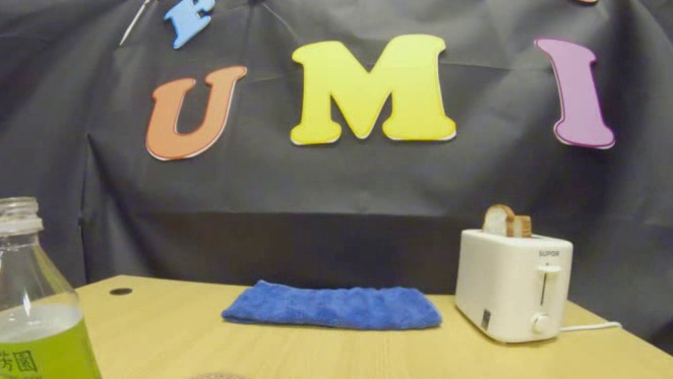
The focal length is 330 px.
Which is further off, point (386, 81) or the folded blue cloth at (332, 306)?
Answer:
point (386, 81)
